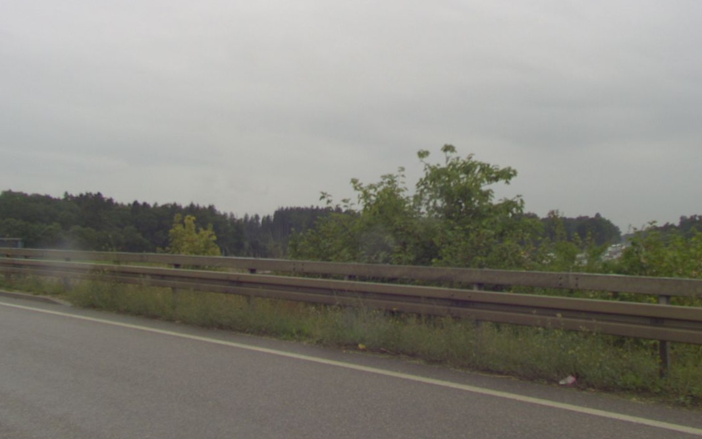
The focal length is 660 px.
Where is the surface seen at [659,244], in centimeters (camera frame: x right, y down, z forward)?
(419, 32, 879)

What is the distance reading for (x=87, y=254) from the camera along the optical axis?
43.3ft

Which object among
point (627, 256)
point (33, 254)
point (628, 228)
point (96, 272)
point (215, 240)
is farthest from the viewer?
point (215, 240)

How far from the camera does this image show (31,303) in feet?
42.2

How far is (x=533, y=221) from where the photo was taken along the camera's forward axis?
12.5m

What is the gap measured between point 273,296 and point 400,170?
4659 mm

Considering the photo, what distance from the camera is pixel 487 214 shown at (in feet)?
39.6

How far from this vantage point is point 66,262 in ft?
45.6

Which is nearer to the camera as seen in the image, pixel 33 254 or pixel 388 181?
pixel 388 181

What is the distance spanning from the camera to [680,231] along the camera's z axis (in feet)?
27.6

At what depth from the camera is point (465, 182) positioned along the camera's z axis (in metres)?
12.4

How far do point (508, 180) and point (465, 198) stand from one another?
4.03 feet

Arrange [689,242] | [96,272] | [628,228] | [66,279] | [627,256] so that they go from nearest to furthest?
[689,242] → [628,228] → [627,256] → [96,272] → [66,279]

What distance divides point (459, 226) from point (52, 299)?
7.85m

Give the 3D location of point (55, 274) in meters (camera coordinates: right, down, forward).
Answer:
(-6.00, 1.08, 13.60)

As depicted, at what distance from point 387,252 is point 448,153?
235cm

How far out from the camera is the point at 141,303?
34.8ft

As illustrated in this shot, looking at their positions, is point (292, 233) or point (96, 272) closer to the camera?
point (96, 272)

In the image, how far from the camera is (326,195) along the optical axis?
41.3ft

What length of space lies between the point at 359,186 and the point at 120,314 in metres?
5.01

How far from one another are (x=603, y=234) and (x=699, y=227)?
1.25m

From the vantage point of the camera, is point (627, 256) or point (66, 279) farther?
point (66, 279)

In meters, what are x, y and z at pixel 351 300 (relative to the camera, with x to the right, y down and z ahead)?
(0.01, 0.96, 8.01)
